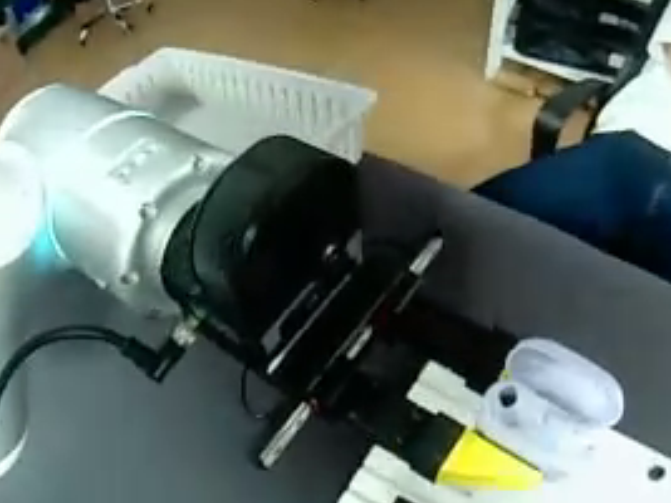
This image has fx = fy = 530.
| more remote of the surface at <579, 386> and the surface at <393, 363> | The surface at <393, 363> |
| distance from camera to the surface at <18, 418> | 266 millimetres |
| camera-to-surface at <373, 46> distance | 2302 millimetres |
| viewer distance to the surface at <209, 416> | 405 millimetres |
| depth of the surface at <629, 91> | 935 millimetres |
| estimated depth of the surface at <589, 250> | 477 millimetres |
